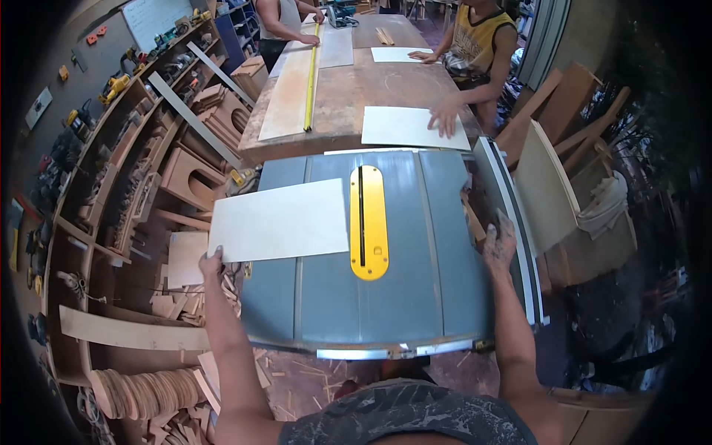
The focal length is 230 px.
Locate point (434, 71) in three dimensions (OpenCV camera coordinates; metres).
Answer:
(0.422, -0.787, 0.989)

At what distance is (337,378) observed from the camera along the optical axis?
1.140m

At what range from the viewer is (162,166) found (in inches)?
48.33

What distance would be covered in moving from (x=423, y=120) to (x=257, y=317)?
86.1 centimetres

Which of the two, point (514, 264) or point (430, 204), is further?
point (430, 204)

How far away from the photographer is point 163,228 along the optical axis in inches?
52.09

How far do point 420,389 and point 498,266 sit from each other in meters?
0.294

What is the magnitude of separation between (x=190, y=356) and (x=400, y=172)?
1.747 metres

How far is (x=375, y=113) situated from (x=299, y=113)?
30.7 centimetres

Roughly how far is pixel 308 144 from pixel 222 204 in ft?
1.214

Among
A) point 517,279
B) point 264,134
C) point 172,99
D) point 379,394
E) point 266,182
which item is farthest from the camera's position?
point 172,99

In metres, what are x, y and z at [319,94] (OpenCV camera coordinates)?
(-0.168, -0.562, 0.922)

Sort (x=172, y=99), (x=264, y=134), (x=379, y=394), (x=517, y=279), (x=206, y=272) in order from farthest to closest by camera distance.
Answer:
(x=172, y=99) → (x=264, y=134) → (x=206, y=272) → (x=517, y=279) → (x=379, y=394)

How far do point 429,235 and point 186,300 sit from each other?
5.622 feet

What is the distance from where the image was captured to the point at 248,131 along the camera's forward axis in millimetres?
844

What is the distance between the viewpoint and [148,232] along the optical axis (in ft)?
3.803

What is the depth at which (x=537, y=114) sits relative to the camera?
124.5 cm

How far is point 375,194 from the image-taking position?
0.645 m

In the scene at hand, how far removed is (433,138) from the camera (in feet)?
2.416

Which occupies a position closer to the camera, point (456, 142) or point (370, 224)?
point (370, 224)

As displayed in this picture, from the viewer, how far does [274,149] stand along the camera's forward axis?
0.810m

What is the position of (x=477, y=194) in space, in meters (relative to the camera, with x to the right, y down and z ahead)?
(0.653, -0.126, 1.107)

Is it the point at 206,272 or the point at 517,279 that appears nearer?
the point at 517,279
